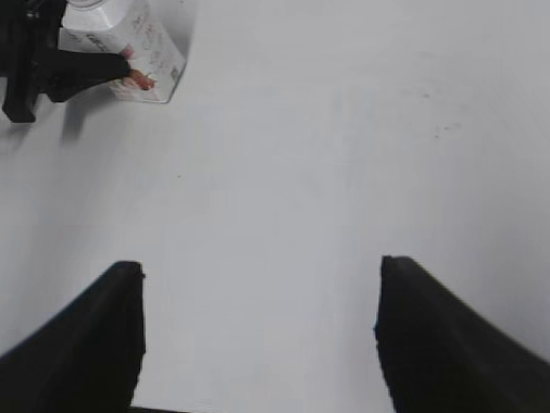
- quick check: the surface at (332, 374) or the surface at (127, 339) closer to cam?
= surface at (127, 339)
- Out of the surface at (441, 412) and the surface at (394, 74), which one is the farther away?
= surface at (394, 74)
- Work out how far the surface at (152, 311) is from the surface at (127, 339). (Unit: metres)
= 0.307
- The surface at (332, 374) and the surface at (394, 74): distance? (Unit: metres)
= 0.241
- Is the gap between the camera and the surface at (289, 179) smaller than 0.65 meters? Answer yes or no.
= yes
